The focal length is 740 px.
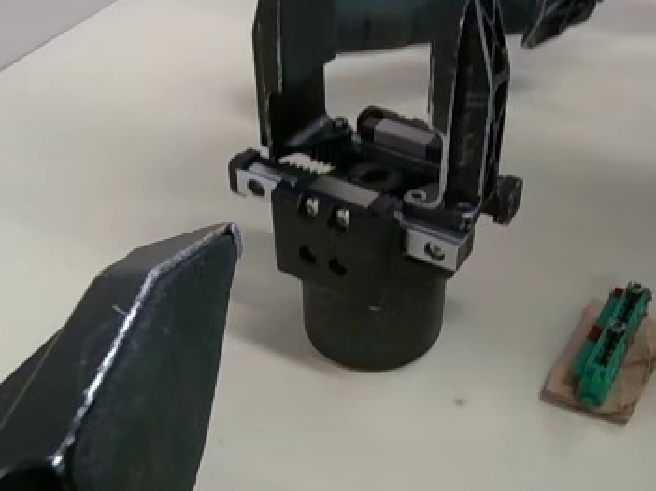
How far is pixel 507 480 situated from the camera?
0.207 meters

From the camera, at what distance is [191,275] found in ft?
0.288

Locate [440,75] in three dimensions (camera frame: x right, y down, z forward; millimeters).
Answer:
(28, -43, 184)

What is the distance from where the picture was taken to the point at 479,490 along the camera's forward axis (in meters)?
0.206

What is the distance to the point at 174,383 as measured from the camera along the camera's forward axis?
0.270 feet

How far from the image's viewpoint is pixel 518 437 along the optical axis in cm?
21.8

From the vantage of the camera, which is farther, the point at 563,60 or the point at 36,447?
the point at 563,60

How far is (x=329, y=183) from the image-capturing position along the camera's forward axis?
0.705 feet

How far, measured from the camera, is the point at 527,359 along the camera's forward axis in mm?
243

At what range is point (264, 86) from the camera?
213 millimetres

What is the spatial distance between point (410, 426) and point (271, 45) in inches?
4.62

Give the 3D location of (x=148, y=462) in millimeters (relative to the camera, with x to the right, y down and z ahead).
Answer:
(-17, 21, 76)

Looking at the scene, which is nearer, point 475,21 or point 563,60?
point 475,21

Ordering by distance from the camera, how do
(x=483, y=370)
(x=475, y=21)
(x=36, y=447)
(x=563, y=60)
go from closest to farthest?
(x=36, y=447) → (x=475, y=21) → (x=483, y=370) → (x=563, y=60)

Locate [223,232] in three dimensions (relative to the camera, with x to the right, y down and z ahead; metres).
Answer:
(-0.013, -0.002, 0.098)

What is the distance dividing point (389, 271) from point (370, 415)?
48mm

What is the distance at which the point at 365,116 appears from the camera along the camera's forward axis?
0.787ft

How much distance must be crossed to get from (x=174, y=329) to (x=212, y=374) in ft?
0.049

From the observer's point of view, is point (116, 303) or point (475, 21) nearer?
point (116, 303)

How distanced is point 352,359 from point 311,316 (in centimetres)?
1.9

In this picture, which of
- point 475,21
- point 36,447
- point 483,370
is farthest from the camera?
point 483,370

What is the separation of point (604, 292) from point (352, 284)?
4.22 inches

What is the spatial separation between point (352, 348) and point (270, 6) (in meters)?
0.106
